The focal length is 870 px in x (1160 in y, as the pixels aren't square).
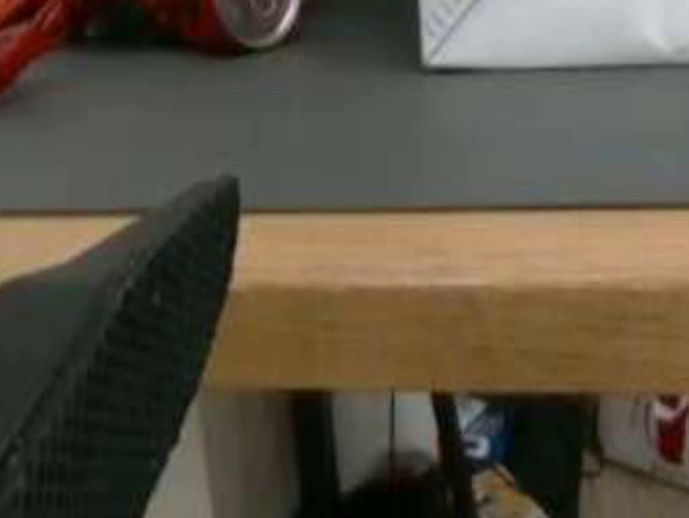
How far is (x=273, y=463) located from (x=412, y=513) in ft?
0.689

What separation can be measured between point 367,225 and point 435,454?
1093 millimetres

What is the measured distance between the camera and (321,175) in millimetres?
251

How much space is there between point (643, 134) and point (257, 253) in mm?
116

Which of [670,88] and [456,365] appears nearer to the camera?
[456,365]

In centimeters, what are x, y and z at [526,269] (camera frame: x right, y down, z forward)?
(4.0, 0.2, 18.6)

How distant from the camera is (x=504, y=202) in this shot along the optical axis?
217mm

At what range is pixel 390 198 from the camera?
230 mm

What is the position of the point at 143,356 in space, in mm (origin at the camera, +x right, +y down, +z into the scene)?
(-20, 7, 98)

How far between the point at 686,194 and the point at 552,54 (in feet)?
0.434

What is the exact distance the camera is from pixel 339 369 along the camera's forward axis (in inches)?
7.94

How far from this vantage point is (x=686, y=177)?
215 mm

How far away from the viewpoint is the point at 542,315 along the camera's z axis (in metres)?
0.182

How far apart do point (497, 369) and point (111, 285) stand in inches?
4.39

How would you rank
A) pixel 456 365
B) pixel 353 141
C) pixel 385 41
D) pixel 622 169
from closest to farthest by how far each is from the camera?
pixel 456 365, pixel 622 169, pixel 353 141, pixel 385 41

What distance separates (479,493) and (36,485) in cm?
124.8

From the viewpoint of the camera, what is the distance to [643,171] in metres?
0.222

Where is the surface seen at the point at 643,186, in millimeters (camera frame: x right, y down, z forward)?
(77, -14, 214)

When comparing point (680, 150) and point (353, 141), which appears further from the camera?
point (353, 141)

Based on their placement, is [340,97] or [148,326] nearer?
[148,326]

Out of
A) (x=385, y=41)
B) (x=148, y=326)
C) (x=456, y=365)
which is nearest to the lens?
(x=148, y=326)

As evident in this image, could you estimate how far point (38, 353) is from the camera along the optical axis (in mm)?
88

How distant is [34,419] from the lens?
0.081m
